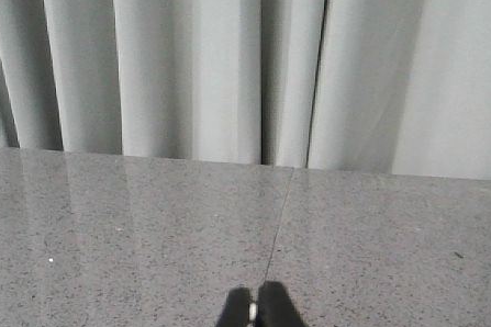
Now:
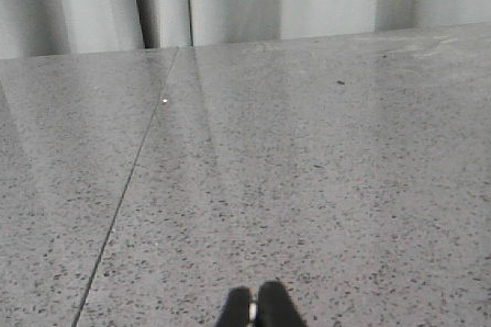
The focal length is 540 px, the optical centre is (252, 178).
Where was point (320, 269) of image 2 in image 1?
out of view
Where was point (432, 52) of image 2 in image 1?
out of view
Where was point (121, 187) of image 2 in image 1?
out of view
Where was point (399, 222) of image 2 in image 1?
out of view
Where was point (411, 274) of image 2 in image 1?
out of view
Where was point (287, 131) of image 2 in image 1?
[401, 318]
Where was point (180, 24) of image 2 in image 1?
[298, 148]
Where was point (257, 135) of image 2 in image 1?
[370, 318]
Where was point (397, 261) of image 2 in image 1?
out of view
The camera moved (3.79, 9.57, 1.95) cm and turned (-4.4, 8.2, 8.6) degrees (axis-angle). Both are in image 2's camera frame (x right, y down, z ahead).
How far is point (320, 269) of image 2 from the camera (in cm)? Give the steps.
Match in image 1: out of view, so can't triangulate
Estimated depth ~ 25.5 cm
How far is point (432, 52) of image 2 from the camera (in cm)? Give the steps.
Match in image 1: out of view, so can't triangulate
Estimated depth ~ 57.0 cm
